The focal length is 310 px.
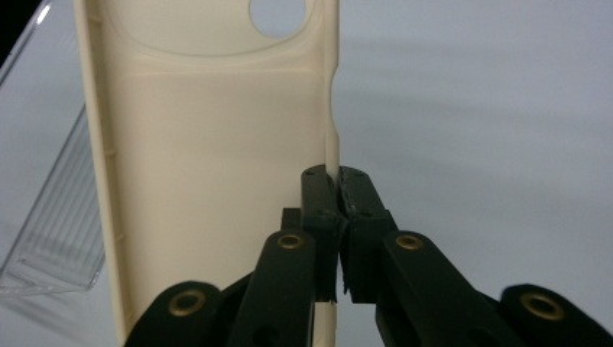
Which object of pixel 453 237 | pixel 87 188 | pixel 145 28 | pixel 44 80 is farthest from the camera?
pixel 44 80

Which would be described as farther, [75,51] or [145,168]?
[75,51]

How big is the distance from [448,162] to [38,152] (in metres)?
0.377

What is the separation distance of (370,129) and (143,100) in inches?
6.89

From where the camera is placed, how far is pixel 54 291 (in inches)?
10.27

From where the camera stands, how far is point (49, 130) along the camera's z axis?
31.4 centimetres

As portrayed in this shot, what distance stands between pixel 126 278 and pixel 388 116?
19.9 centimetres

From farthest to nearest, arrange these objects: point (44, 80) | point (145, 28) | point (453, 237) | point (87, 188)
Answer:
point (44, 80) → point (87, 188) → point (453, 237) → point (145, 28)

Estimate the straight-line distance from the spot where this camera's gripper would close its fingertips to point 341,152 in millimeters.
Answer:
131

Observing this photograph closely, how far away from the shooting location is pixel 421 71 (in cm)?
24.4

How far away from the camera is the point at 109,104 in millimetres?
95

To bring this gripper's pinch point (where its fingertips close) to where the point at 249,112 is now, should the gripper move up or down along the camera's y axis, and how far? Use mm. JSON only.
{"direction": "up", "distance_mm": 27}

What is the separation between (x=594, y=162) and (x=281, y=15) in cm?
26.7

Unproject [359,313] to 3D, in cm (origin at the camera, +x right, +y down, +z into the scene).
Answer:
(3.5, 9.1, 20.5)

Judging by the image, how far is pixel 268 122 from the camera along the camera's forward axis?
9.6 centimetres

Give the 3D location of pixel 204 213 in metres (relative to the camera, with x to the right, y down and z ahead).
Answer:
(-0.032, 0.013, 0.100)

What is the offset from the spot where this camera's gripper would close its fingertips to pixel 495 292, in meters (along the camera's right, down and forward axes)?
(0.108, 0.065, 0.079)

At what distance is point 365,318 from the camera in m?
0.203

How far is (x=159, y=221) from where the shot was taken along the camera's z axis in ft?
0.332

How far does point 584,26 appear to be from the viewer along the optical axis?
224 millimetres

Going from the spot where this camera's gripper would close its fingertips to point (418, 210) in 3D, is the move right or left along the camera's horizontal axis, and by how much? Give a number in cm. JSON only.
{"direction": "right", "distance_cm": 6.9}

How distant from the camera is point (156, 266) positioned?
0.340ft

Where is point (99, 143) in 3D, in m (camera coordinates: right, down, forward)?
(-0.062, -0.009, 0.094)

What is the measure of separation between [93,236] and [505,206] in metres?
0.320

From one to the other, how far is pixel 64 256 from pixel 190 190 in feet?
0.815

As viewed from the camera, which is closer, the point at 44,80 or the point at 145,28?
the point at 145,28

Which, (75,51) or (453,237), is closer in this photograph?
(453,237)
